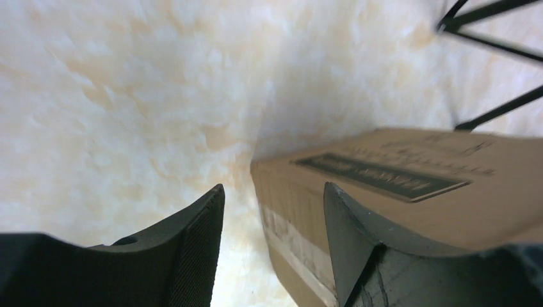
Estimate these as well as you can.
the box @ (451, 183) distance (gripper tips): 111 mm
